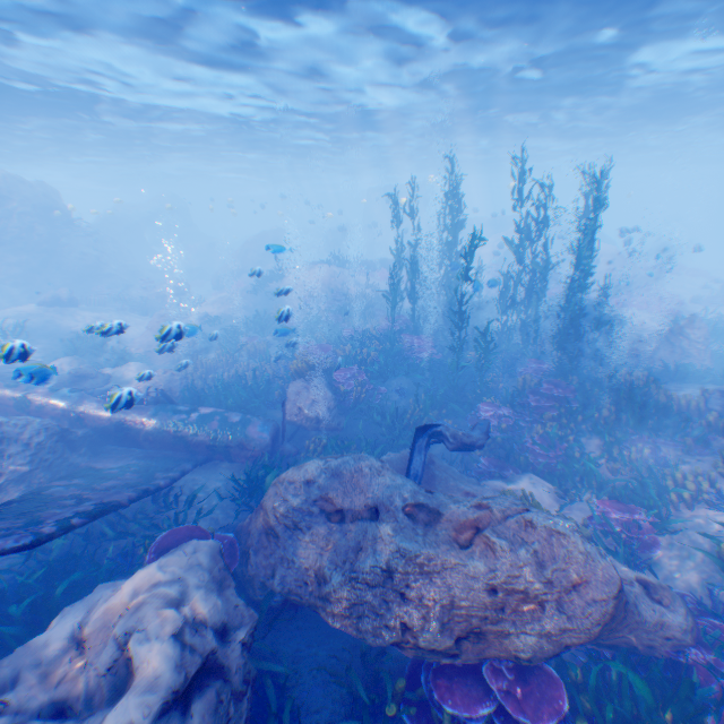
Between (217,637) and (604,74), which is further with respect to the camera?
(604,74)

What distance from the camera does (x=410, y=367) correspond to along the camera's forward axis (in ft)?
47.5

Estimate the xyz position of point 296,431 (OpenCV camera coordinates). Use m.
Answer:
(-2.13, 2.28, 11.85)

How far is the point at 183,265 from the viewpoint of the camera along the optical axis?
4134 centimetres

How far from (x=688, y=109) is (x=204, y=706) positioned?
37.1m

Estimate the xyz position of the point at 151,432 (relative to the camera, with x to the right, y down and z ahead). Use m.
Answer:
(-5.93, 1.99, 10.18)

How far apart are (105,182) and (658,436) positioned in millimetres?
68075

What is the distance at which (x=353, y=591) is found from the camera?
547cm

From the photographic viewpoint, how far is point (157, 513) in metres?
8.19

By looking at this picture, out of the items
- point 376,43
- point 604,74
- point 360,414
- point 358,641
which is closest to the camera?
point 358,641

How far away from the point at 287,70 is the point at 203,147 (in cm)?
1915

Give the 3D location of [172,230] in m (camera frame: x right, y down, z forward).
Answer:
(-23.41, -16.28, 44.72)

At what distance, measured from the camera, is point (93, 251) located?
2727 cm

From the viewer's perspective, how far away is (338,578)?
18.4 feet

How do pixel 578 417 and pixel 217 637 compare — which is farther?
pixel 578 417

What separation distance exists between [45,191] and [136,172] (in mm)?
22294

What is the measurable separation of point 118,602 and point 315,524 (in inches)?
114

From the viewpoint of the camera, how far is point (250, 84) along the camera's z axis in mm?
17688

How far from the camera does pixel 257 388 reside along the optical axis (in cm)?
1393

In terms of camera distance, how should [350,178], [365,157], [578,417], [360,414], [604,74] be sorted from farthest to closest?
1. [350,178]
2. [365,157]
3. [604,74]
4. [360,414]
5. [578,417]

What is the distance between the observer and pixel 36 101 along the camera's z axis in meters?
19.1

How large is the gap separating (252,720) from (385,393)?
9418 mm

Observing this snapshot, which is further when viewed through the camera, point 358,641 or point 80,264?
point 80,264
